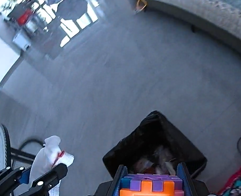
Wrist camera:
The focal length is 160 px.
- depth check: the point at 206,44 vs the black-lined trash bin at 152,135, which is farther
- The point at 206,44.
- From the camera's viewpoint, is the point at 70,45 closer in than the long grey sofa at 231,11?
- no
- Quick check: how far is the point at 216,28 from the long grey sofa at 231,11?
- My estimate is 7.8 in.
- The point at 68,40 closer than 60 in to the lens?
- no
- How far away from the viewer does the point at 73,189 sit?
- 35.8 in from the camera.
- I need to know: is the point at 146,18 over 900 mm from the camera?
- yes
